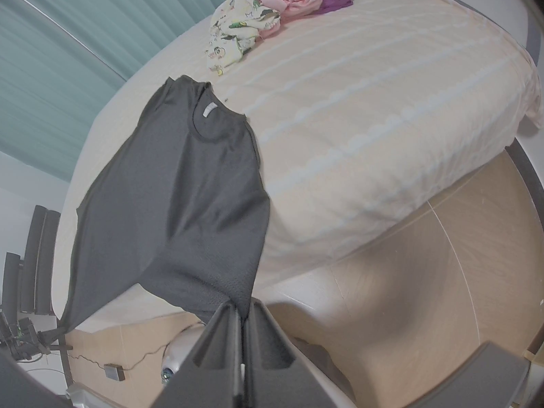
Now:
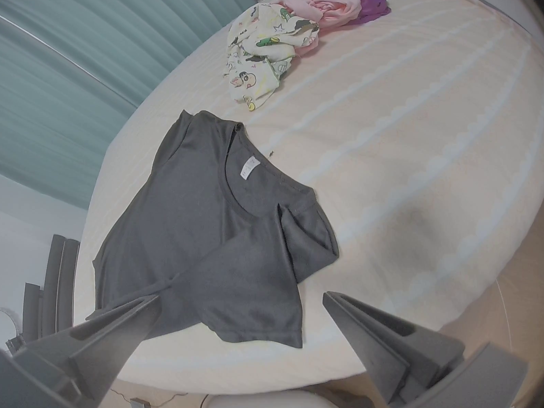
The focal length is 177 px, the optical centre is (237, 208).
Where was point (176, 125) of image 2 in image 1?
[162, 89]
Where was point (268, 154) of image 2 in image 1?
[224, 101]
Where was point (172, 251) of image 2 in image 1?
[147, 174]
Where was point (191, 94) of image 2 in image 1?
[177, 66]
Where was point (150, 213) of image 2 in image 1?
[133, 153]
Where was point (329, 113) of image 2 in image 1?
[271, 73]
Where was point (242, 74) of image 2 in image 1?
[215, 49]
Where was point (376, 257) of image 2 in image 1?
[282, 150]
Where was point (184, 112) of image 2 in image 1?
[169, 79]
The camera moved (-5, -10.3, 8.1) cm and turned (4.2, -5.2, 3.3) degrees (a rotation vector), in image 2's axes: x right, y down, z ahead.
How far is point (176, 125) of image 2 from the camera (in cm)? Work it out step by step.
In image 1: (162, 89)
Lens distortion: too large to triangulate
Depth ≈ 40.3 cm
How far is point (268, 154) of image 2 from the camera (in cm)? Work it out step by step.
In image 1: (224, 101)
Lens distortion: too large to triangulate
Depth ≈ 23.4 cm
